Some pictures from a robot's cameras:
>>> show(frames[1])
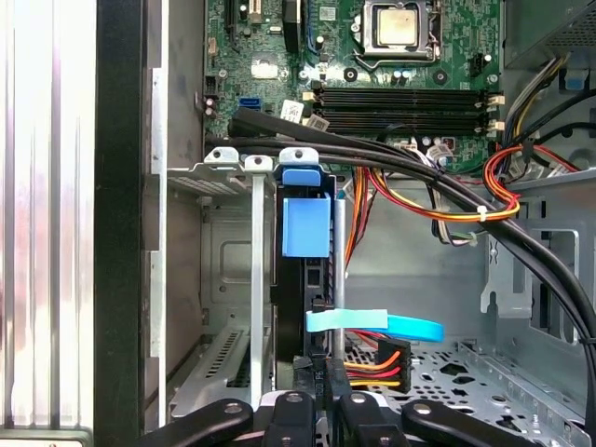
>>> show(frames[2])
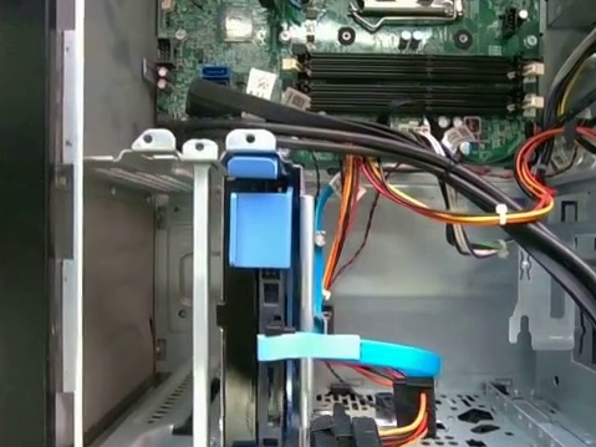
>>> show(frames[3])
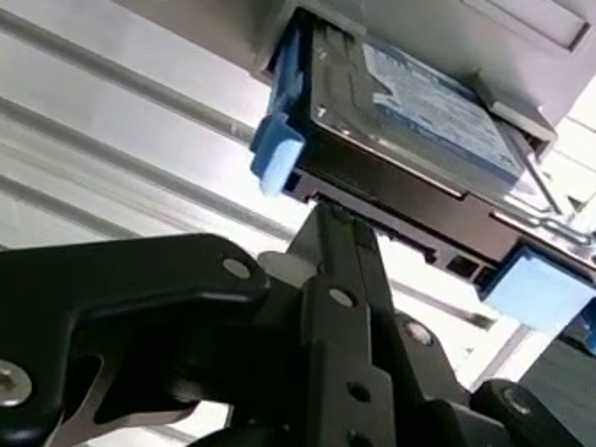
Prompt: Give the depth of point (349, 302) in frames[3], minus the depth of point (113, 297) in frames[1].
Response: -23 mm

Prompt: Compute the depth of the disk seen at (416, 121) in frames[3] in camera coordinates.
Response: 225 mm

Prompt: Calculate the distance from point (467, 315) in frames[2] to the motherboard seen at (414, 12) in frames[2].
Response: 199 mm

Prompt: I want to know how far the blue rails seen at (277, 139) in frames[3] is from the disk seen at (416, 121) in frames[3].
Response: 67 mm

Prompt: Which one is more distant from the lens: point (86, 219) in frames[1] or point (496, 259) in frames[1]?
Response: point (86, 219) in frames[1]

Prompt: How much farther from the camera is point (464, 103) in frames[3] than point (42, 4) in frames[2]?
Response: 124 mm

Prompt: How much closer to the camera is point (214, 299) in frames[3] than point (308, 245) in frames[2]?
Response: 78 mm

